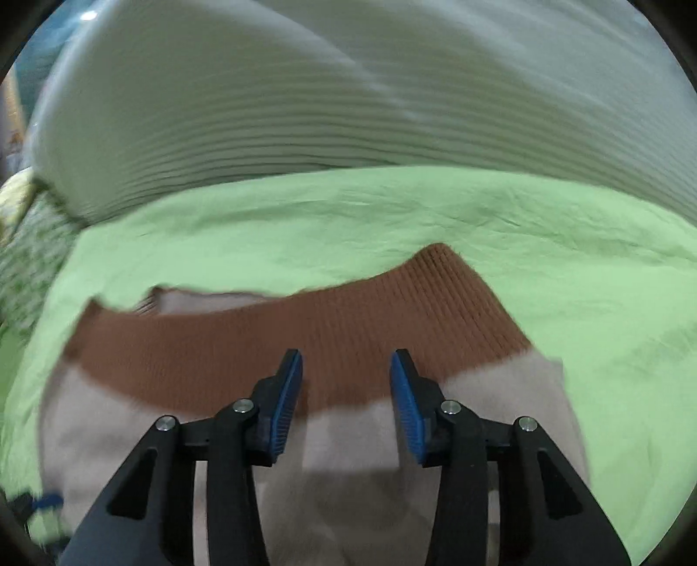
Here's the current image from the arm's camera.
> Which one is more in the foreground, pixel (344, 133) or pixel (285, 380)?
pixel (285, 380)
> I'd like the distance from the camera to pixel (356, 286). I need it in centimetres.
about 16.7 cm
> Give the depth of pixel (410, 307) relative to the camera. I need it in centimetres.
about 14.6 cm
> distance camera pixel (417, 493)
I need it in centimetres.
about 8.8 cm
